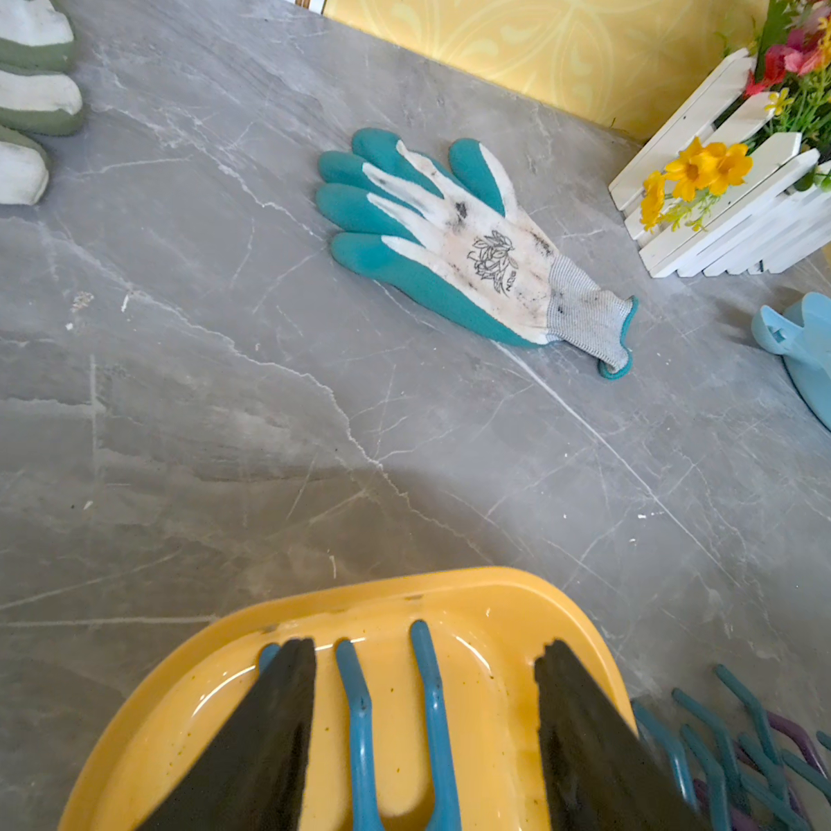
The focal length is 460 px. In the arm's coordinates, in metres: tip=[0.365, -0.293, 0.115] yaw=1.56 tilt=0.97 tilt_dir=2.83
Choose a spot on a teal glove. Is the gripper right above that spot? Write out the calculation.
Teal glove: at (439, 235)
Spot straight below the gripper: (312, 651)
Error right in the picture ~ 0.054 m
Error up in the picture ~ 0.210 m
Picture right, in the arm's axes = (cos(yaw), sin(yaw)) = (cos(1.56), sin(1.56)) = (0.011, 1.000)
Picture up, in the arm's axes = (-sin(yaw), cos(yaw)) = (-1.000, 0.011)
Move = error right * picture right + error up * picture up = 0.054 * (0.011, 1.000) + 0.210 * (-1.000, 0.011) = (-0.209, 0.056) m
Target = tip + move = (0.365, -0.293) + (-0.209, 0.056) = (0.156, -0.237) m
Length of the move = sqrt((-0.209)**2 + 0.056**2) = 0.216 m
Lined up (within 0.02 m)? 0.216 >= 0.02, so no
